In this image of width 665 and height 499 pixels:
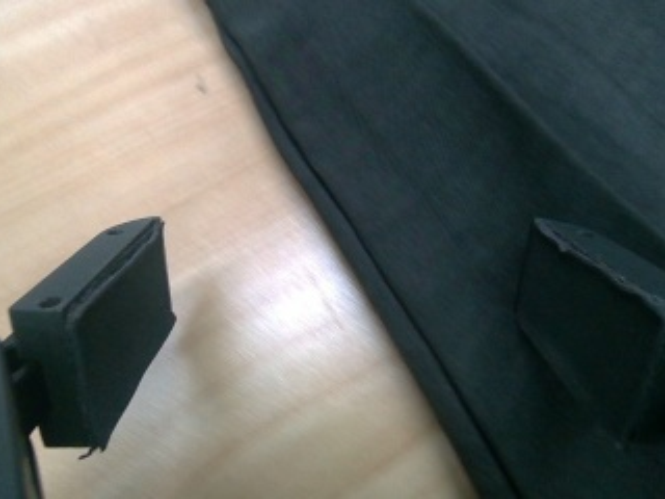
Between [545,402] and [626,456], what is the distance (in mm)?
17

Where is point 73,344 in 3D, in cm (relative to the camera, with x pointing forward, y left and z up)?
(6.4, 3.8, -1.4)

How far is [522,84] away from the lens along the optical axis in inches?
4.71

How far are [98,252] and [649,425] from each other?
9.3cm

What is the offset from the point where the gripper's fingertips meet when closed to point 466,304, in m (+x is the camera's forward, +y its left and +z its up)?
(-0.014, -0.023, -0.006)

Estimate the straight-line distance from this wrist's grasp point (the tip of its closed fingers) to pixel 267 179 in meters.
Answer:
0.036

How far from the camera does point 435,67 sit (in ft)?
0.402

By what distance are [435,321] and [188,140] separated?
83 millimetres

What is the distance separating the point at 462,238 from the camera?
0.345ft

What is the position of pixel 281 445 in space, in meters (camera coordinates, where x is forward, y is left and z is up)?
(0.099, 0.011, -0.043)

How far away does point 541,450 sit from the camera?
0.088m

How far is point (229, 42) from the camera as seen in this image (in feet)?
0.448

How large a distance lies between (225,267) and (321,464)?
5.1cm

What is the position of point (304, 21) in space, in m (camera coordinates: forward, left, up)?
(0.139, 0.009, 0.071)

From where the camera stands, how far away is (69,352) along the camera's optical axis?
0.063 metres

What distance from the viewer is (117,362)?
0.074m

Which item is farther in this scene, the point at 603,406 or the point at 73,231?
the point at 73,231

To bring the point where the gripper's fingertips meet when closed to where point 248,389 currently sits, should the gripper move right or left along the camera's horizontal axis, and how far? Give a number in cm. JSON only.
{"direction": "left", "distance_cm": 2.5}

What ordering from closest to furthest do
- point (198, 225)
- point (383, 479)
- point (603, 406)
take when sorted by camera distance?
point (603, 406) < point (383, 479) < point (198, 225)

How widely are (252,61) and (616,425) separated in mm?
125

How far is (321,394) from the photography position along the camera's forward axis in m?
0.102

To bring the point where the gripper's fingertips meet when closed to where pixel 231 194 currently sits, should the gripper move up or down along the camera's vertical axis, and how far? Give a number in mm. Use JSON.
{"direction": "up", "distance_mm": 21}

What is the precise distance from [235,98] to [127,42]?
0.043 meters

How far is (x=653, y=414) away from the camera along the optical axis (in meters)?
0.069

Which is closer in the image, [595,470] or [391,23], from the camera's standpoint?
[595,470]

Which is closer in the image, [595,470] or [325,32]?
[595,470]

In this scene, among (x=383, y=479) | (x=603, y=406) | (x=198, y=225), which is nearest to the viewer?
(x=603, y=406)
